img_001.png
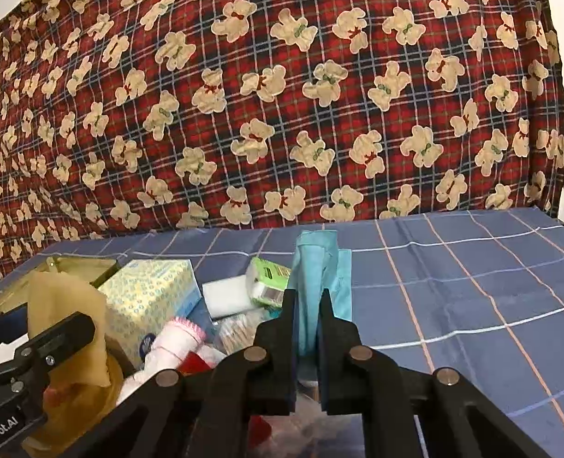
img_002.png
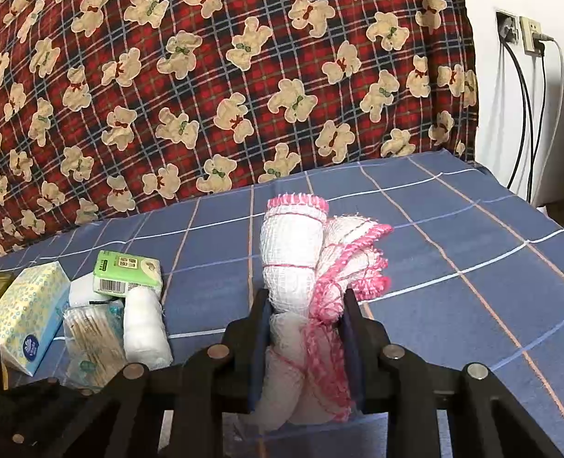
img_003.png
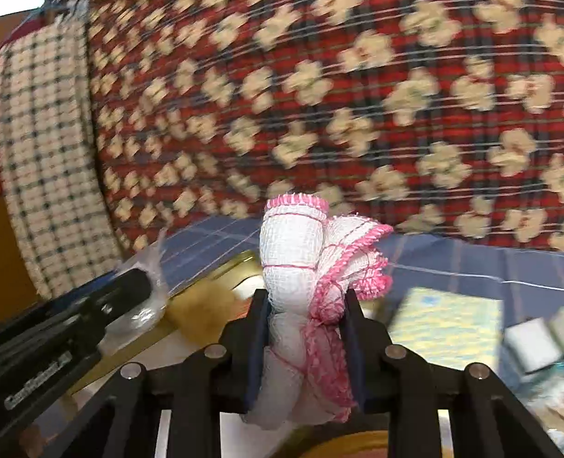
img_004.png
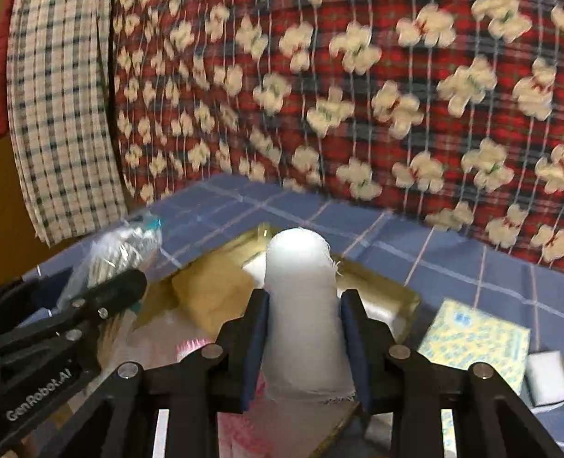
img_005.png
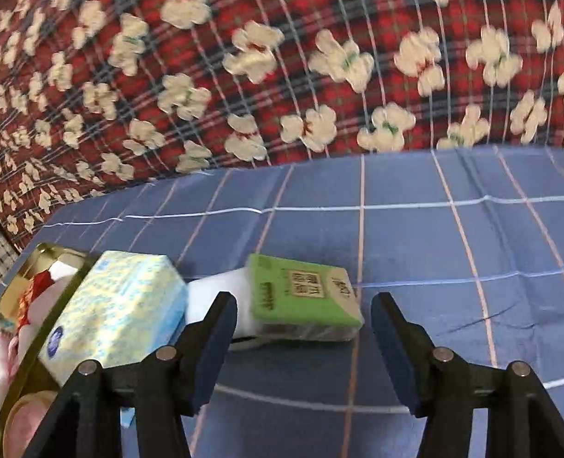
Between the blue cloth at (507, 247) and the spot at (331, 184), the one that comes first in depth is the blue cloth at (507, 247).
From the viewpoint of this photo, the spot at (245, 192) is 33.8 centimeters away.
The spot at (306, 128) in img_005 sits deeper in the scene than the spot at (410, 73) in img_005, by 8.0 centimeters.
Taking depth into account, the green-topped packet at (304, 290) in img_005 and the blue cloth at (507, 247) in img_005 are 17.2 centimeters apart.
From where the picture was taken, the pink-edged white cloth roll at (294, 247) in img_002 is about 11.0 centimeters away.
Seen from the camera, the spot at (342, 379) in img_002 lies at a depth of 9.4 centimeters.
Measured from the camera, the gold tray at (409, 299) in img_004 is 22.3 centimeters away.
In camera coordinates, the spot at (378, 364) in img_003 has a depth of 7.2 centimeters.
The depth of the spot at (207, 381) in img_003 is 6.6 centimeters.
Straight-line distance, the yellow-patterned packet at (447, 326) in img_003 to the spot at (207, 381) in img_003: 19.2 centimeters.
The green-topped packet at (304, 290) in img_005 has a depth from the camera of 16.3 centimeters.
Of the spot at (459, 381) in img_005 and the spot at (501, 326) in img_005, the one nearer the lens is the spot at (459, 381) in img_005.
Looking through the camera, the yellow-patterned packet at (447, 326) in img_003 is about 18.3 centimeters away.
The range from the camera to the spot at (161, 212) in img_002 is 43.8 centimeters.
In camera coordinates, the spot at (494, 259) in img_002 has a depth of 20.4 centimeters.
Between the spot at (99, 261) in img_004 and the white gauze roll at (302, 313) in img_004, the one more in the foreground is the white gauze roll at (302, 313) in img_004.
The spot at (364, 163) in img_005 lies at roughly 32.3 centimeters from the camera.
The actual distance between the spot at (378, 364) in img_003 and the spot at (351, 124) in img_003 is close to 38.2 centimeters.
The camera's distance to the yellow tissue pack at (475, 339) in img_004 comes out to 16.5 centimeters.
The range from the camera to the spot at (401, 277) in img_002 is 22.1 centimeters.
